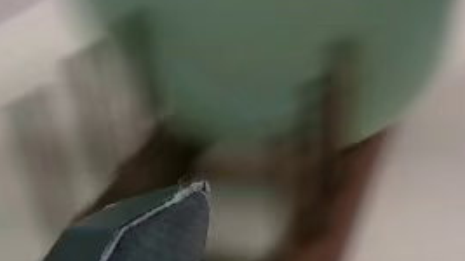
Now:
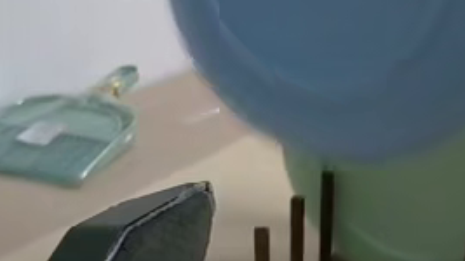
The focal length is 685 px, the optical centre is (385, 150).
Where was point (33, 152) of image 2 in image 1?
out of view
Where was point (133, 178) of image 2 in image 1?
out of view
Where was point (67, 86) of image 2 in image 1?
out of view
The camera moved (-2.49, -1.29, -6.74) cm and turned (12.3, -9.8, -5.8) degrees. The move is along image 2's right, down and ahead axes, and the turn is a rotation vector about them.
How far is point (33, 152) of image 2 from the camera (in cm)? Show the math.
Match in image 1: out of view, so can't triangulate
Depth ≈ 60.9 cm
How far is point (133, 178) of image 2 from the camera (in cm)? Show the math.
Match in image 1: out of view, so can't triangulate
Depth ≈ 59.5 cm
